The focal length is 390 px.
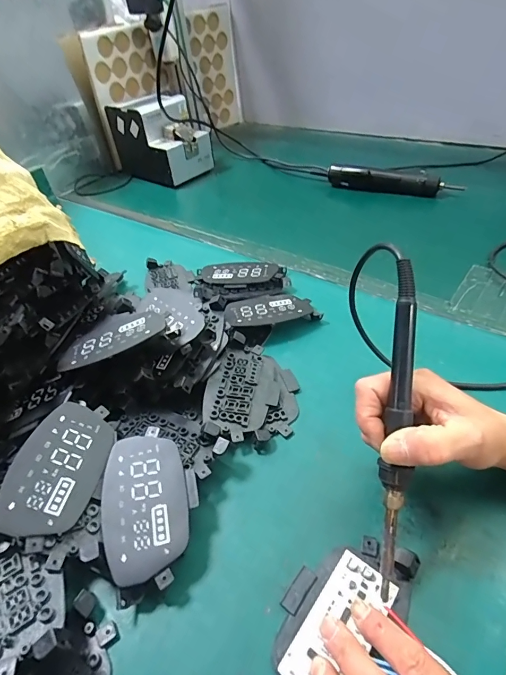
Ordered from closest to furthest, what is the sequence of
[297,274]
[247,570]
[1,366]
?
[247,570] → [1,366] → [297,274]

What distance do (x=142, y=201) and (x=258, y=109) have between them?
618 mm

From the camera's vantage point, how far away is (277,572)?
27.4 cm

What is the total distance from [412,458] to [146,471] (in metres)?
0.195

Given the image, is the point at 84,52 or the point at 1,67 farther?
the point at 1,67

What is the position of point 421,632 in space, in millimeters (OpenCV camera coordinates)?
(104, 183, 243)

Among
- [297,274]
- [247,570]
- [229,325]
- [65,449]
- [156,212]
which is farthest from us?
[156,212]

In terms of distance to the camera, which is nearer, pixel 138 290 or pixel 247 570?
pixel 247 570

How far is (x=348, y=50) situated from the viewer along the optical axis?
113.0cm

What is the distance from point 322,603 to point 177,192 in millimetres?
772

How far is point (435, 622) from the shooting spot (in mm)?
246

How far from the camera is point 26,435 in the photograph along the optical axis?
33.8cm

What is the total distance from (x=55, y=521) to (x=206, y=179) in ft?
2.518

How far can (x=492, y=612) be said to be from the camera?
0.811ft

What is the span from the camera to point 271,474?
325mm

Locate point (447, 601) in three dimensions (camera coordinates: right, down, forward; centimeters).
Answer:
(12.6, 17.1, 25.4)

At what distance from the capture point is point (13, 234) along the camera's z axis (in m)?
0.359

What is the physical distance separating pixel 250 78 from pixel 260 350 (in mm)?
1033

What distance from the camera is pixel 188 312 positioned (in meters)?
0.409

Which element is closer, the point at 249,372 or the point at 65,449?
the point at 65,449

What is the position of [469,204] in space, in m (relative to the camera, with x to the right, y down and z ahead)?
(0.366, -0.225, 0.652)

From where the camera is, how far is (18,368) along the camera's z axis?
1.176 ft

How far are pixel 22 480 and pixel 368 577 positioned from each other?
253 mm
